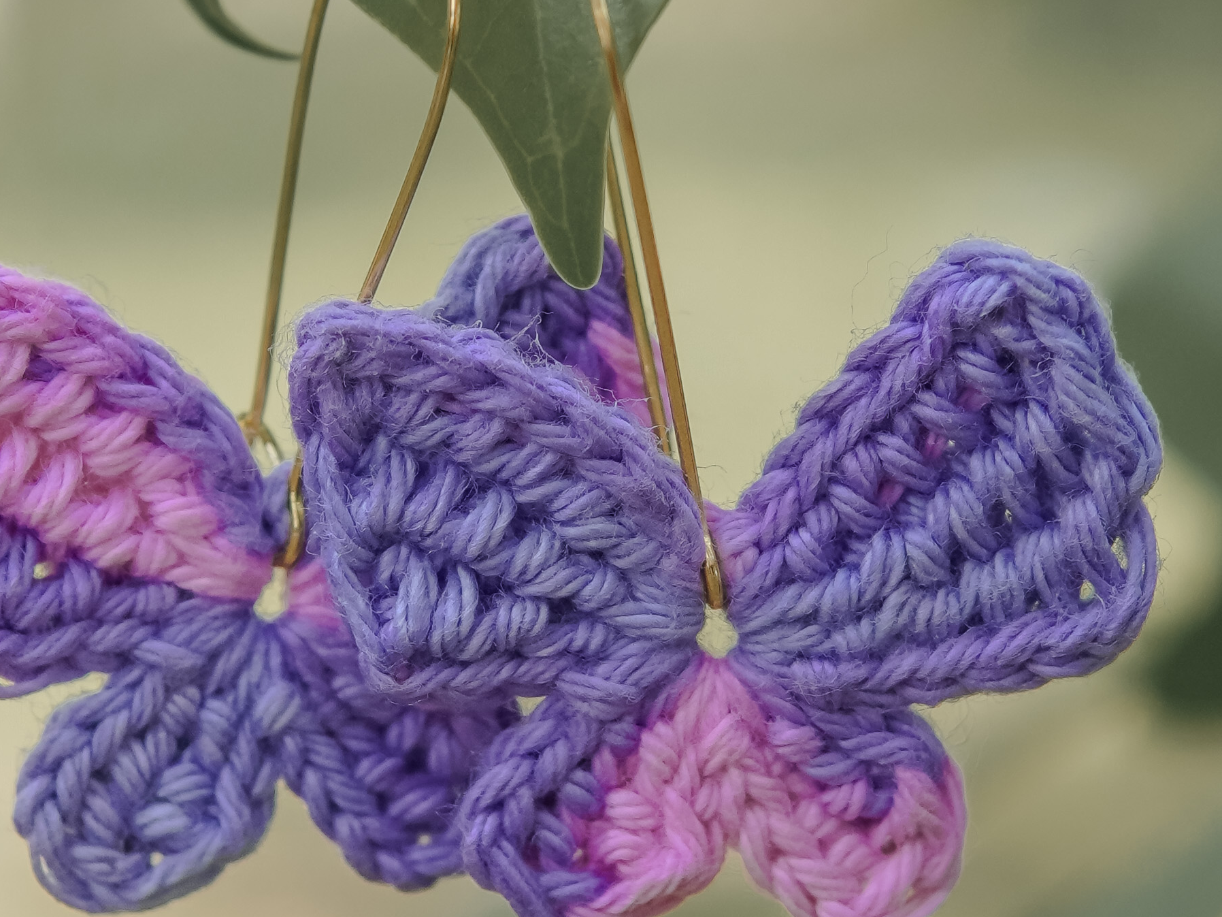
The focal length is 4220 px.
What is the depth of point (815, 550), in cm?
22.3
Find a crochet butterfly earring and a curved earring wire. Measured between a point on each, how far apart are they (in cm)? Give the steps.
Crochet butterfly earring: at (801, 569), depth ≈ 22.4 cm
Curved earring wire: at (651, 262), depth ≈ 21.1 cm
Difference in the image plane ≈ 1.8 cm
Depth difference = 22.4 - 21.1 = 1.3 cm
Straight-line distance = √(difference in the image plane² + depth difference²) = √(1.8² + 1.3²) = 2.2 cm
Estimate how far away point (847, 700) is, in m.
0.224
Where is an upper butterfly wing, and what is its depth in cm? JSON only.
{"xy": [953, 501], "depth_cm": 21.8}
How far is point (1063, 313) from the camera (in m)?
0.212
